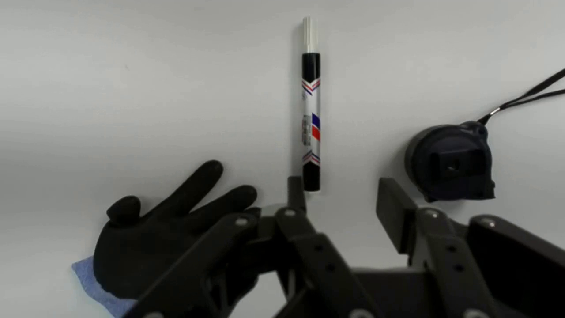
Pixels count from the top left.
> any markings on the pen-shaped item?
It has red and blue stripes and chevrons on a white middle section.
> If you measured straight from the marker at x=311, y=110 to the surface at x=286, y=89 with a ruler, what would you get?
About 2.8 centimetres.
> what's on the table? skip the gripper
marker or pen, black glove, blue cloth, black tape measure with strap
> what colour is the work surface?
light grey or off-white
